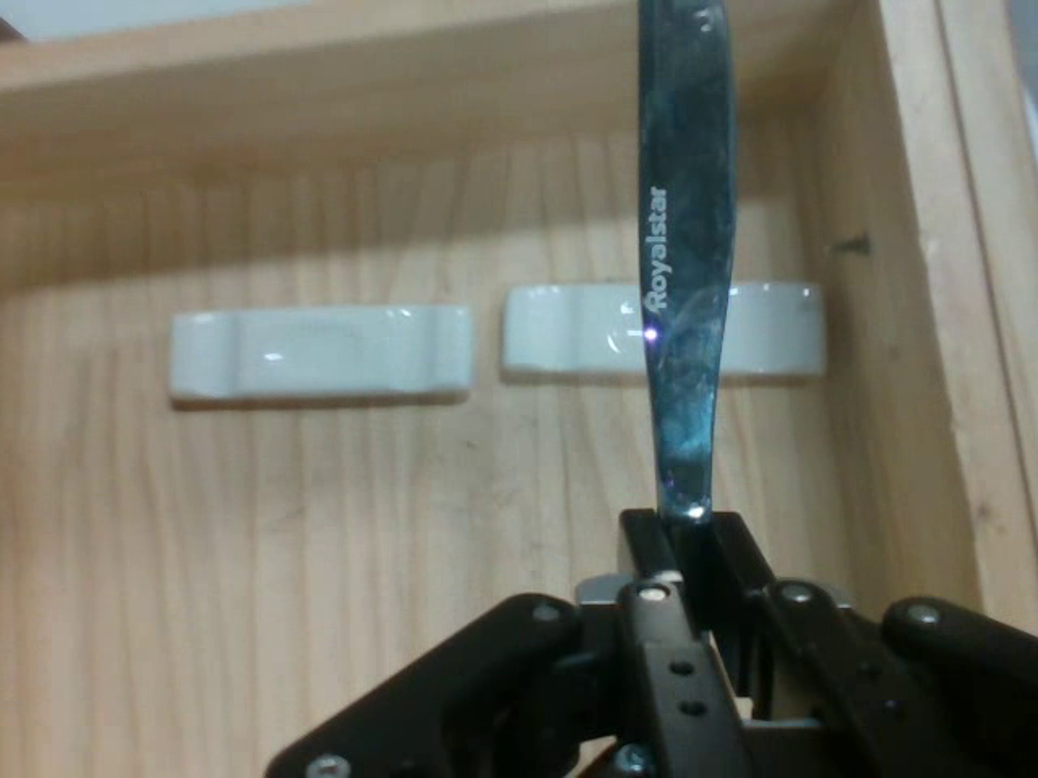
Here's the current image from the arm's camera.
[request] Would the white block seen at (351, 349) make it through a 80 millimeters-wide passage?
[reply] yes
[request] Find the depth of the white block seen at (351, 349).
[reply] 36.4 centimeters
